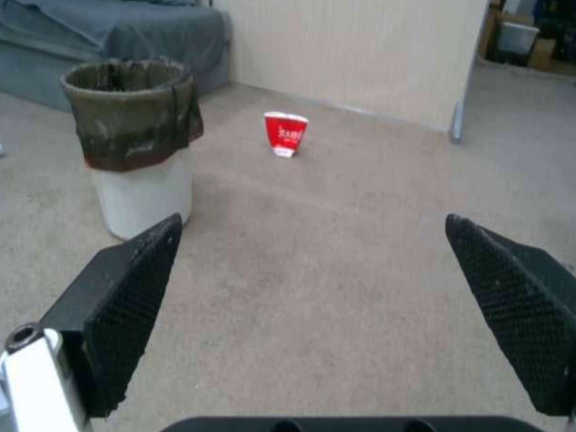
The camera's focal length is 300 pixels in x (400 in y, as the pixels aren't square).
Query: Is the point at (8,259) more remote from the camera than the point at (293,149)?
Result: No.
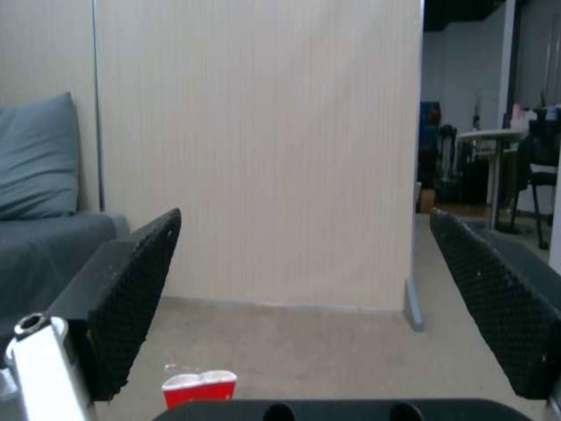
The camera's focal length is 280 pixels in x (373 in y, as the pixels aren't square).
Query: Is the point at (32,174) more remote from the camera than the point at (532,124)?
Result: No.
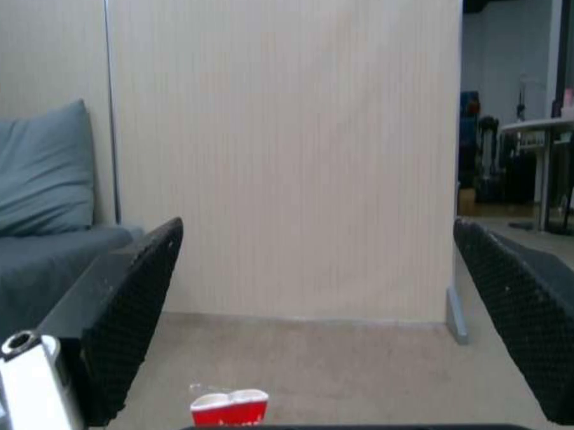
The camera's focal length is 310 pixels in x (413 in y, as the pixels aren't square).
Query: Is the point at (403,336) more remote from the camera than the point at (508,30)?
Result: No.
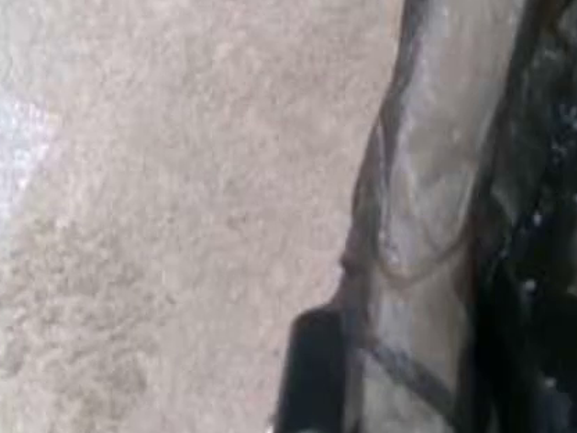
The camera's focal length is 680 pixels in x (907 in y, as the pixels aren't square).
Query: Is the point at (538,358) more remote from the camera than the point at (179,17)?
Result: No.
